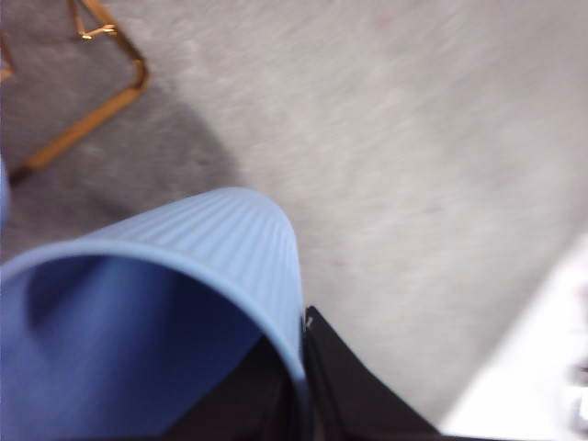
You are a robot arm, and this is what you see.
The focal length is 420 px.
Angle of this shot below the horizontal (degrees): 69°
